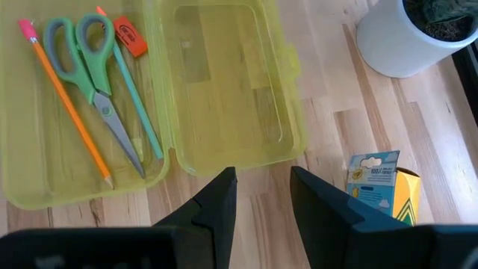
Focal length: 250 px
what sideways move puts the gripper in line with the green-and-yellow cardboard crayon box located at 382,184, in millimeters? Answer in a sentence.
The lateral offset of the green-and-yellow cardboard crayon box located at 382,184 from the gripper fingertips is 115 mm right.
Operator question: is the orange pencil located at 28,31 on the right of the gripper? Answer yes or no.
No
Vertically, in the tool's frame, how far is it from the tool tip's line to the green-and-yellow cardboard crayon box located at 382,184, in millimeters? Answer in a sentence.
In the wrist view, the vertical jog that puts the tool tip in line with the green-and-yellow cardboard crayon box located at 382,184 is 61 mm down.
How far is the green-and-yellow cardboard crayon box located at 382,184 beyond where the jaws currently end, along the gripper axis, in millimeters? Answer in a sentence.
Along where the gripper points, the separation between its tips and the green-and-yellow cardboard crayon box located at 382,184 is 92 mm.
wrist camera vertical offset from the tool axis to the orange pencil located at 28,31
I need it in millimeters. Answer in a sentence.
The gripper's vertical error to the orange pencil located at 28,31, expressed in its own frame, is 69 mm up.
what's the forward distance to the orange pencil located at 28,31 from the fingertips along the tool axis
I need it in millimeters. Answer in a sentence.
The forward offset of the orange pencil located at 28,31 from the gripper's fingertips along the tool axis is 178 mm.
